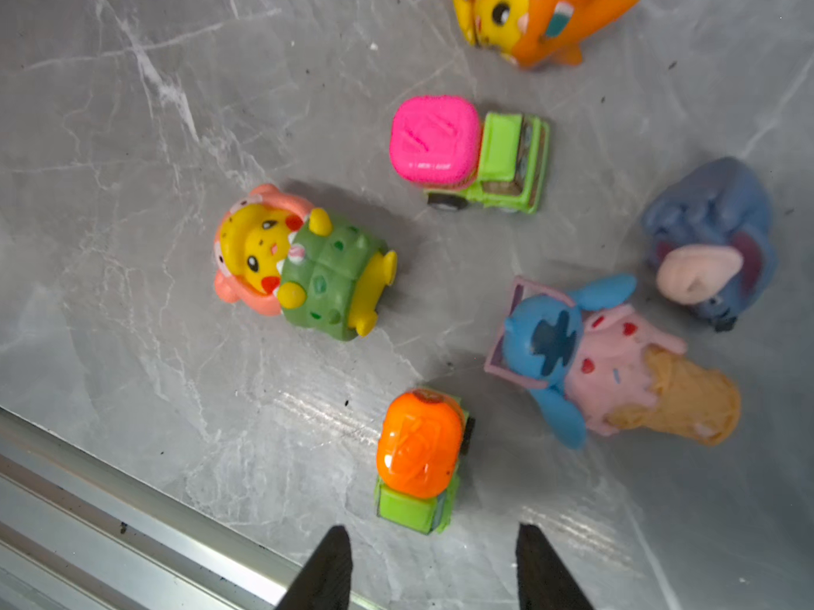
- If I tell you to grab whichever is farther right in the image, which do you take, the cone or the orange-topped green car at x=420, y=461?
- The cone.
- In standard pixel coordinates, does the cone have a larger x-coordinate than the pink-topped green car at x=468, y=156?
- Yes.
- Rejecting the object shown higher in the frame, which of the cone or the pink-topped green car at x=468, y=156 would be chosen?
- The cone.
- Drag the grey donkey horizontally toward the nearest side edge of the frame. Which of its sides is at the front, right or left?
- Right.
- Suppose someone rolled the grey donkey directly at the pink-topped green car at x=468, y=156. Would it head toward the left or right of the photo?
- Left.
